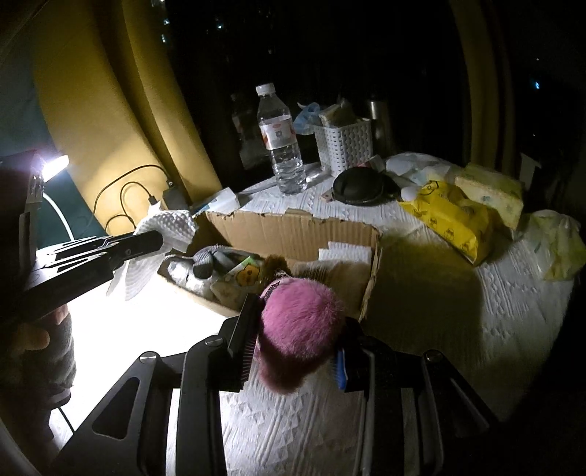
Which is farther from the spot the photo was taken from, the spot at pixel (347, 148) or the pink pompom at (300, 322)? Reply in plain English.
Of the spot at pixel (347, 148) and the pink pompom at (300, 322), the one sitting further away is the spot at pixel (347, 148).
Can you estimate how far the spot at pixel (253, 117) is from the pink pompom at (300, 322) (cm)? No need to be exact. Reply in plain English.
Measured point to point, the pink pompom at (300, 322) and the spot at pixel (253, 117) are 55cm apart.
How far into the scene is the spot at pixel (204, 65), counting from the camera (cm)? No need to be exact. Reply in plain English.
The estimated depth of the spot at pixel (204, 65) from the camera is 36cm.
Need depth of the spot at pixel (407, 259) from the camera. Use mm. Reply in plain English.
The depth of the spot at pixel (407, 259) is 267mm.
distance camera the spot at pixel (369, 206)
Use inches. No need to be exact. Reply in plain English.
From the lens, the spot at pixel (369, 206) is about 15in away.
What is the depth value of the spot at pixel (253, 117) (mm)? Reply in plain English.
The distance between the lens and the spot at pixel (253, 117) is 505mm.
